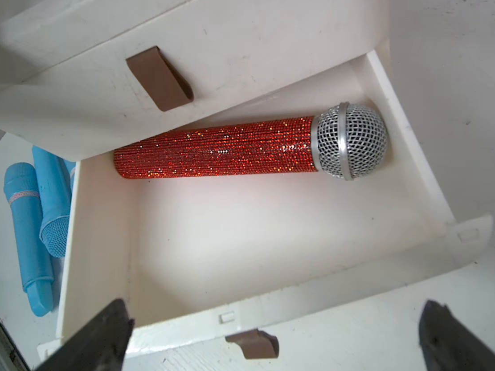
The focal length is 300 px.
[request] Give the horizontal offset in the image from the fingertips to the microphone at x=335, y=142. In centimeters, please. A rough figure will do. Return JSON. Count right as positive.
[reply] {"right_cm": 4}
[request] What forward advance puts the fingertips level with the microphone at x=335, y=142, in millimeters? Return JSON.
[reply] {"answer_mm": 114}
